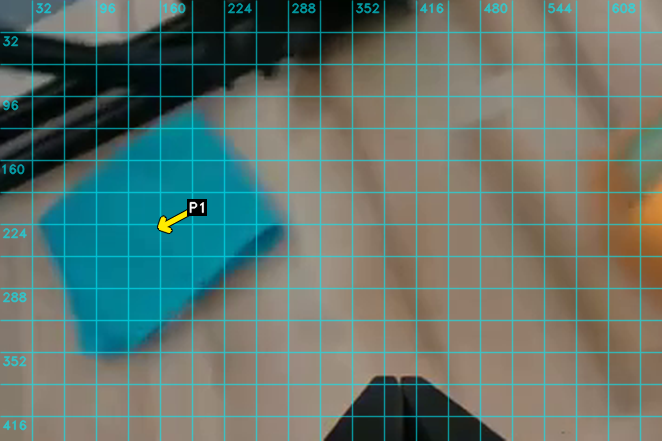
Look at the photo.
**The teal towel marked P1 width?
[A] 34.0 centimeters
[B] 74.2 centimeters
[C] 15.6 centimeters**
[C] 15.6 centimeters

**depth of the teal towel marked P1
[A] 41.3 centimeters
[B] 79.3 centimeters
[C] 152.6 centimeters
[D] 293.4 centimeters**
[A] 41.3 centimeters

